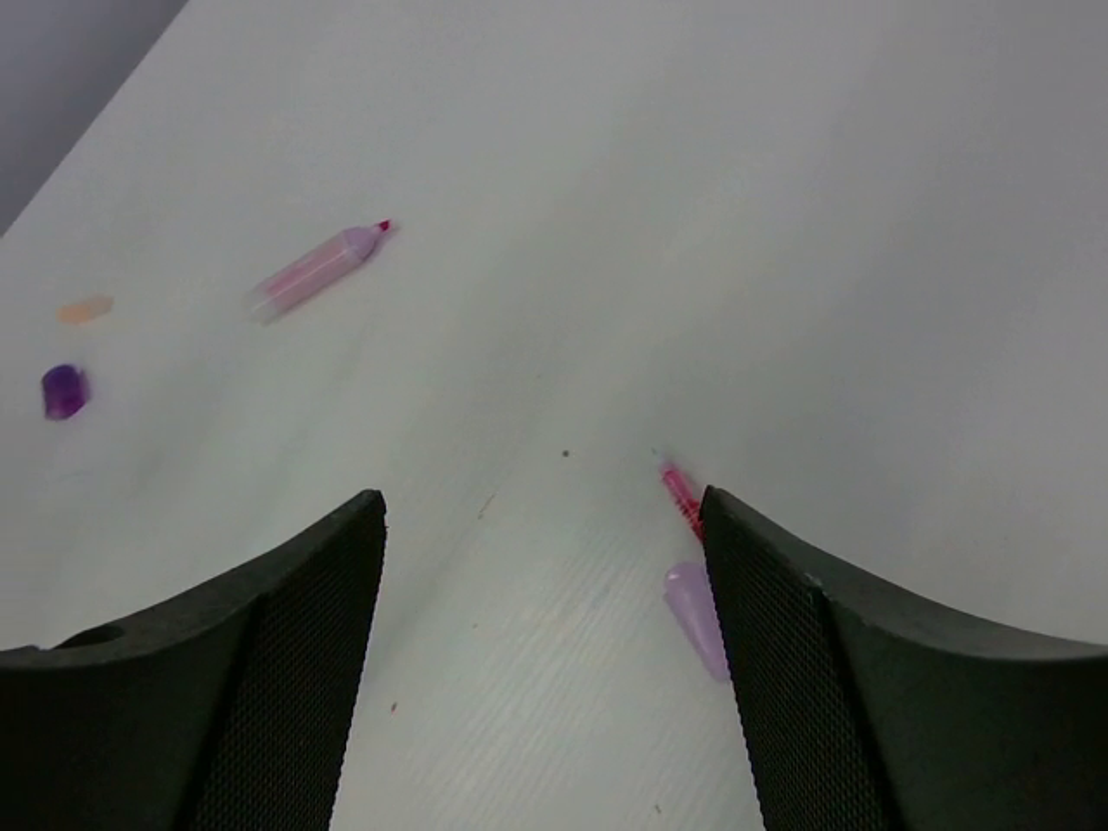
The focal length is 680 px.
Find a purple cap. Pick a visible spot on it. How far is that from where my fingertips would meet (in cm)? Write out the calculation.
Where the fingertips would meet: pixel (542, 512), depth ~ 14.9 cm
Purple cap: pixel (63, 385), depth ~ 44.5 cm
Forward = object depth - fingertip depth = 44.5 - 14.9 = 29.6 cm
Right of the fingertips ~ -32.2 cm
Down from the fingertips ~ -4.2 cm
Straight-line distance = sqrt(forward**2 + right**2 + down**2) = sqrt(29.6**2 + (-32.2)**2 + (-4.2)**2) = 43.9 cm
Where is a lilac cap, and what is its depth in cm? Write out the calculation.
Position in the image: (689, 598)
Opposite edges: (680, 563), (707, 669)
Span in pixels = sqrt((707 - 680)**2 + (669 - 563)**2) = 109 px
Real span ~ 4.0 cm
Distance = focal length * real span / span in pixels = 680 * 4.0 / 109 = 25.0 cm
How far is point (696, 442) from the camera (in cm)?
29.2
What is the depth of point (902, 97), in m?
0.31
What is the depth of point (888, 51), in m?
0.32
